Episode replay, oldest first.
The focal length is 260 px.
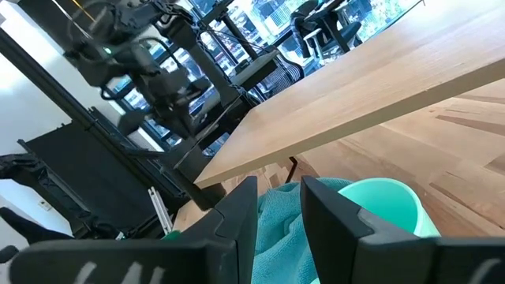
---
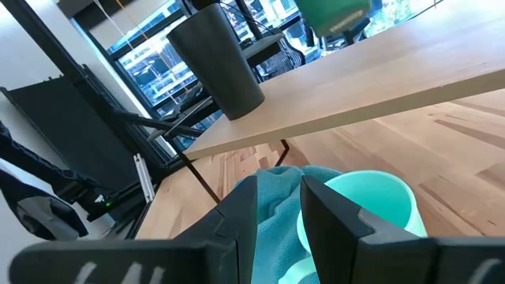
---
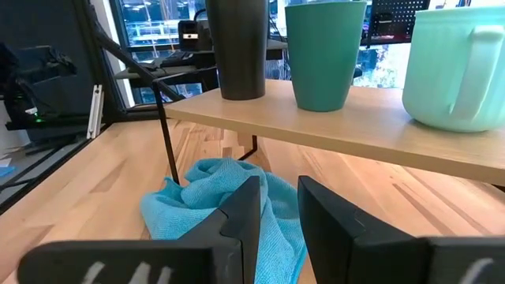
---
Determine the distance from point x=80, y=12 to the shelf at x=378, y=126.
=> ~0.720 meters
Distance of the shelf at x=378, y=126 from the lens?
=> ~0.233 meters
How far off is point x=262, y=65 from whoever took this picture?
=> ~0.331 meters
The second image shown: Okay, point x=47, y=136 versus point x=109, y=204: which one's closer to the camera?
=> point x=109, y=204
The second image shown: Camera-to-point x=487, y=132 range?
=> ~0.307 meters
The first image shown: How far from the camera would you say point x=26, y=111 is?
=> ~2.716 meters
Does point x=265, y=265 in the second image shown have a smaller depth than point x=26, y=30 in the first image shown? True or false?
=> true
